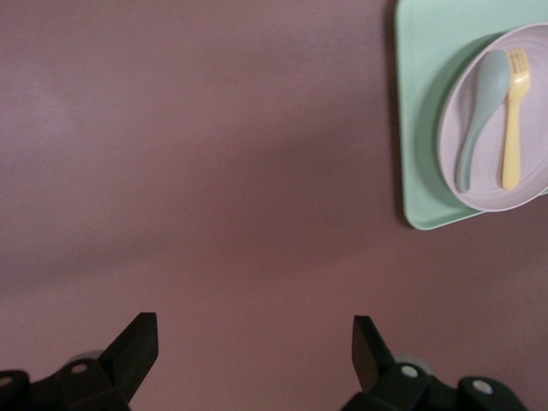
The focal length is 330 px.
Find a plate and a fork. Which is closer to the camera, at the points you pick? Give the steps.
Plate: pixel (485, 196), depth ≈ 39.8 cm
Fork: pixel (520, 85), depth ≈ 34.6 cm
Comparison: 34.6 < 39.8
Closer: fork
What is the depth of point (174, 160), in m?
0.309
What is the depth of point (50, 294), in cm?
32.3
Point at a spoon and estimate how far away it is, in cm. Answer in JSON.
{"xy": [493, 77], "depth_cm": 32.9}
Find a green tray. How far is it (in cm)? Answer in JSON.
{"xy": [440, 33], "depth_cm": 32.5}
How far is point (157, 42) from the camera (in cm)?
27.3
